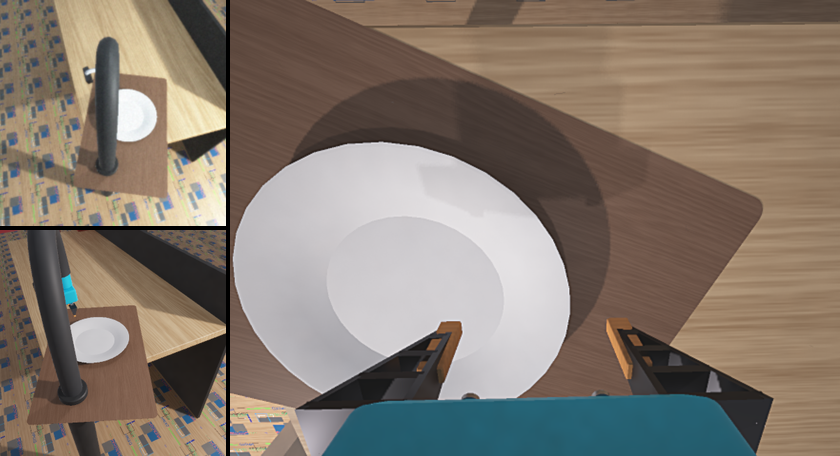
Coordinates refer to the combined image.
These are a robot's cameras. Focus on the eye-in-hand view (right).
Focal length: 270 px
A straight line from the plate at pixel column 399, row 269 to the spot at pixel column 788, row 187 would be 313 mm long.
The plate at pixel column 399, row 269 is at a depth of 219 mm.
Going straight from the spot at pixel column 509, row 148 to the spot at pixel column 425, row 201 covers 72 mm.
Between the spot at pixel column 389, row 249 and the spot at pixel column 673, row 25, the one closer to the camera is the spot at pixel column 673, row 25.
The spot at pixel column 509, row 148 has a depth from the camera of 192 mm.
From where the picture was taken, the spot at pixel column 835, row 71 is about 179 mm away.
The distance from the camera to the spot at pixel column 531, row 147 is 192 mm.
